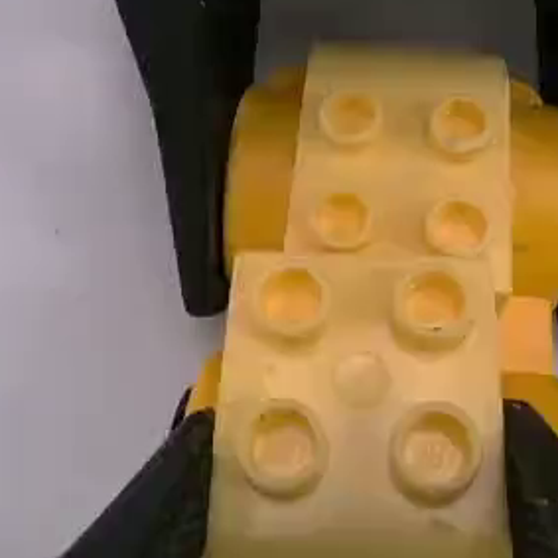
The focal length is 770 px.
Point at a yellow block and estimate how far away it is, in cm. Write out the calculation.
Location: (359, 466)
Edges: (213, 444), (501, 444)
Span in the image = 501 − 213 = 288 px
True span ≈ 3.2 cm
Depth = focal length × true span ÷ span in the image = 770 × 3.2 ÷ 288 = 8.6 cm
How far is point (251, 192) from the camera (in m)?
0.115
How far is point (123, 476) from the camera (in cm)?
13.0
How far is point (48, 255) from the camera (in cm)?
14.7
